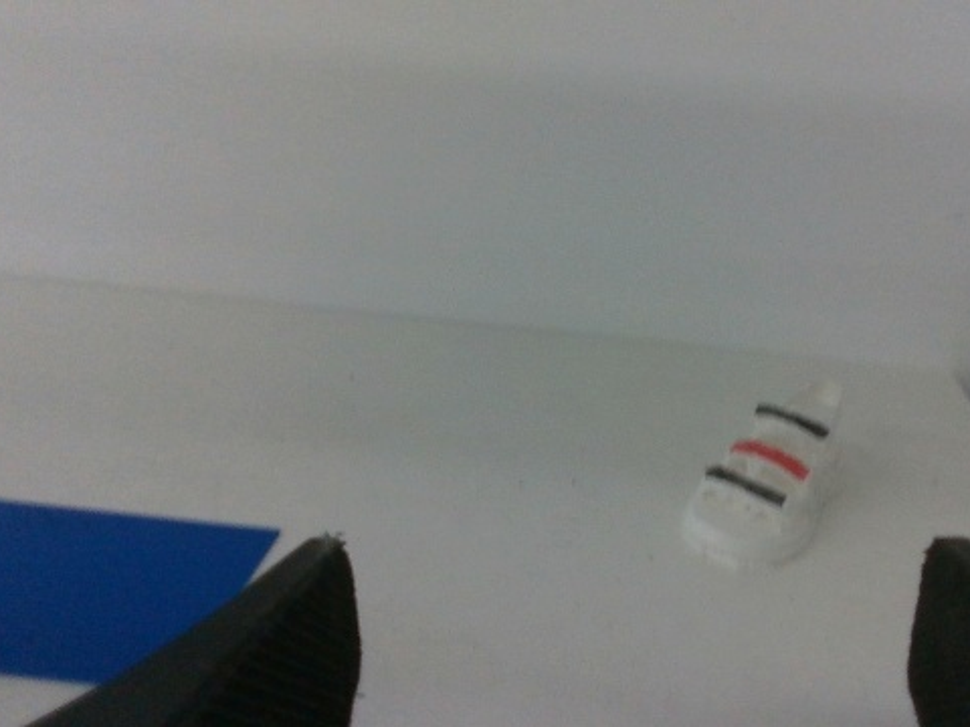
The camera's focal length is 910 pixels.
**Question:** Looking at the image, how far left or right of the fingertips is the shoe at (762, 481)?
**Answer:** 7.5 cm right.

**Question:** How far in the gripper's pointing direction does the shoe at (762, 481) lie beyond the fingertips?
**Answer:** 27.7 cm.

